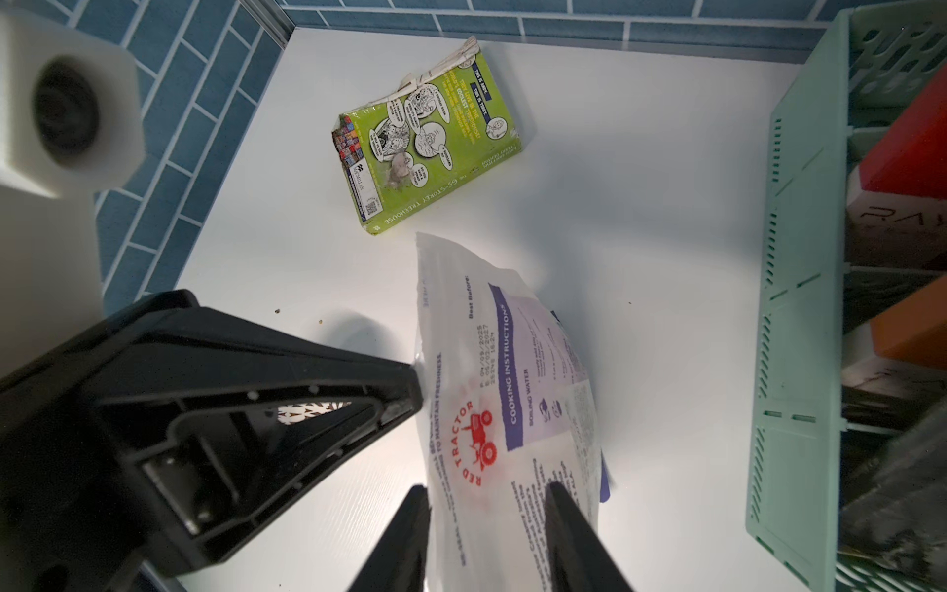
Input: Need to know how long the green-covered book is before moving on. Roughly is fine. Don't use digits.
Output: Seven inches
Input: Estimate the real-world distance between the green rack located at (814, 132) and the green-covered book located at (425, 138). Roughly is fine. Don't use digits.
Output: Thirteen inches
Input: Wider than 10 inches? I mean the green-covered book. Answer yes or no.
Output: No
Input: I need to know which is nearer the camera, the green rack or the green-covered book.
Output: The green rack
